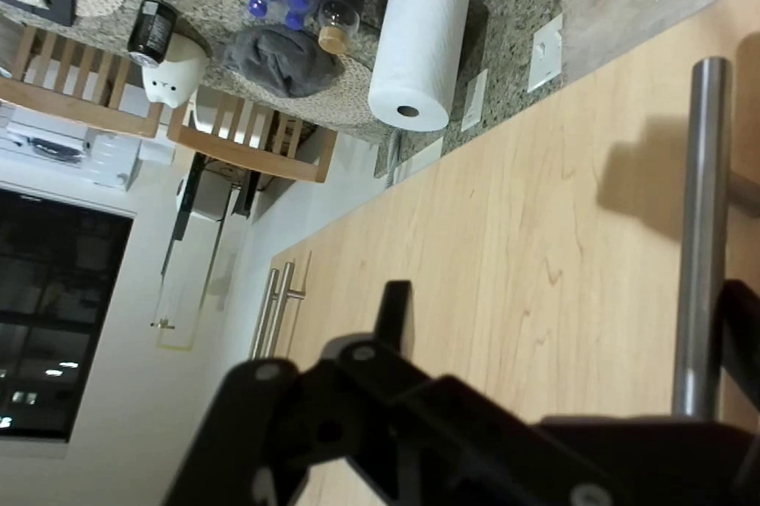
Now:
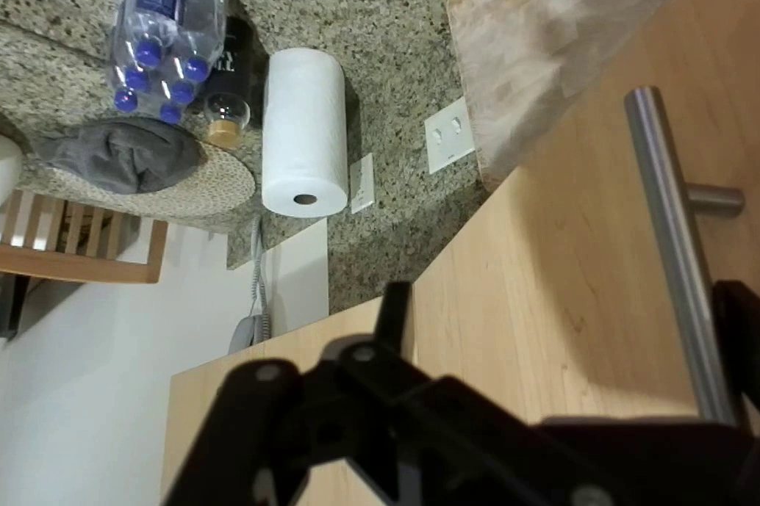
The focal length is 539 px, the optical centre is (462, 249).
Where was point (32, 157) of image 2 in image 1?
[215, 60]
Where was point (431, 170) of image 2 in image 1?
[529, 89]
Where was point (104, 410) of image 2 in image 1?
hidden
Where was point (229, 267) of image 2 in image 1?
[375, 175]
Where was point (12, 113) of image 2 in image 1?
[193, 19]
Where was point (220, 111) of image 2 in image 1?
[331, 18]
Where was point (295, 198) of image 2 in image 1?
[399, 109]
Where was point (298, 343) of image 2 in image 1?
[323, 239]
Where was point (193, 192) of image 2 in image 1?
[341, 101]
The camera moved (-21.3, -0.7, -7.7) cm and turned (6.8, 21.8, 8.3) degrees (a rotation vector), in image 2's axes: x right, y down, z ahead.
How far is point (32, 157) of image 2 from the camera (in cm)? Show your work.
Match in image 1: (215, 60)
Lens distortion: small
With the camera's turn undone = (215, 60) rotated by (-6.8, -21.8, -8.3) degrees = (-118, 147)
Shift in x = -118 - 32 = -150 px
Pixels from centre = -118 - 462 = -580 px
Depth = (focal length · move right - pixels from centre · move ahead) / shift = (539 · (-21.3) - (-580) · (-7.7)) / (-150) = (-11480.7 - 4466) / (-150) = -15946.7 / (-150) = 106.3 cm
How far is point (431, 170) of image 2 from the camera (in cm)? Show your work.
Match in image 1: (529, 89)
Lens distortion: small
With the camera's turn undone = (529, 89) rotated by (-6.8, -21.8, -8.3) degrees = (302, 160)
Shift in x = 302 - 431 = -129 px
Pixels from centre = 302 - 462 = -160 px
Depth = (focal length · move right - pixels from centre · move ahead) / shift = (539 · (-21.3) - (-160) · (-7.7)) / (-129) = (-11480.7 - 1232) / (-129) = -12712.7 / (-129) = 98.5 cm
